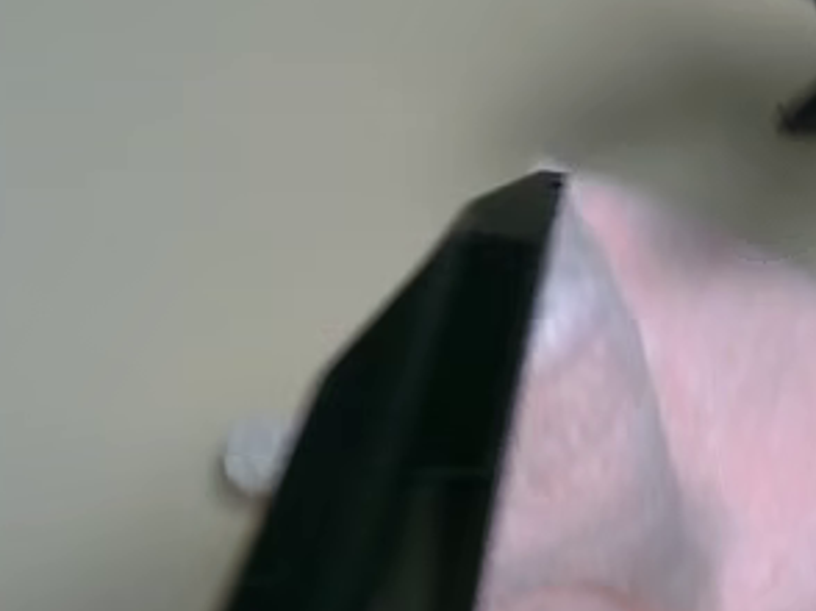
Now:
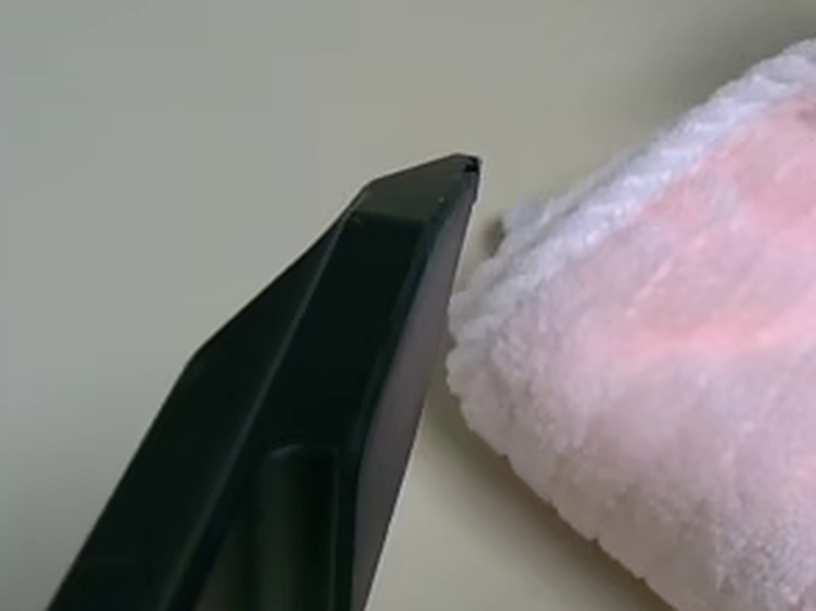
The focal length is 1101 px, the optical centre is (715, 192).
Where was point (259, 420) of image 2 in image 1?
on the gripper
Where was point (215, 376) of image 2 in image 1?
on the gripper
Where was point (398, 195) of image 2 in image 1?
on the gripper
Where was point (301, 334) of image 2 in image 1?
on the gripper
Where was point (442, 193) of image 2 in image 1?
on the gripper
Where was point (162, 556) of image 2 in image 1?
on the gripper
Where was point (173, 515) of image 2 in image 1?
on the gripper
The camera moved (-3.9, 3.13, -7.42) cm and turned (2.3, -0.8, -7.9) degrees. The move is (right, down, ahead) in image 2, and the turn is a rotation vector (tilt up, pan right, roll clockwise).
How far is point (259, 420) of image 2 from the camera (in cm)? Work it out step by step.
Same point in image 1: it moves with the camera, so can't triangulate
Estimated depth ≈ 7.8 cm
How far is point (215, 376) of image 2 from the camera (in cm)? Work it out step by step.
Same point in image 1: it moves with the camera, so can't triangulate
Estimated depth ≈ 8.1 cm
